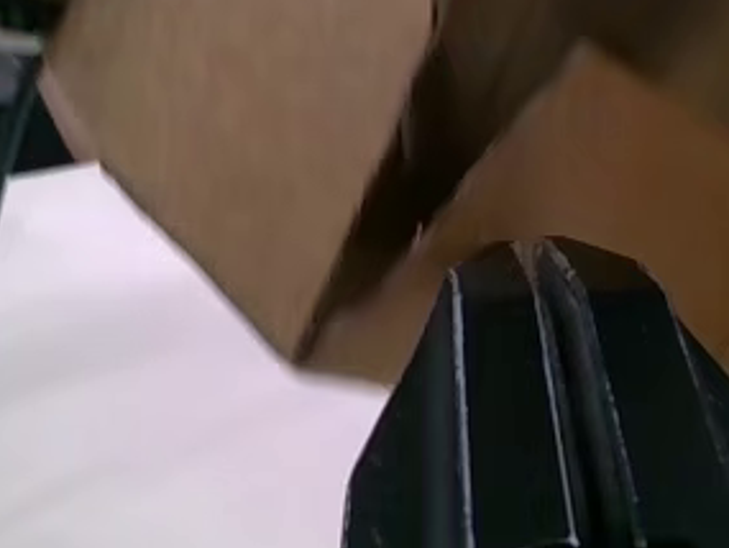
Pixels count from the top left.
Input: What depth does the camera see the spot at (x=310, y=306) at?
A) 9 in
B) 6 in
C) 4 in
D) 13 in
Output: C)
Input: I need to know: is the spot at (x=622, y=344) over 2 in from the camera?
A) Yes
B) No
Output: A)
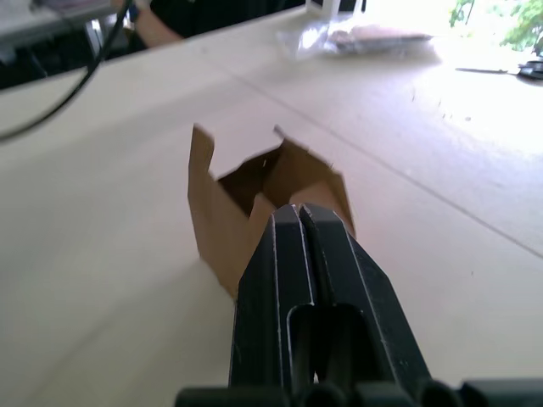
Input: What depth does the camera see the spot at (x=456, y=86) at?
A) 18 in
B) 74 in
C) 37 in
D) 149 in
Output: A)
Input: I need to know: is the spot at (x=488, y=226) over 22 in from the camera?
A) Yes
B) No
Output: B)
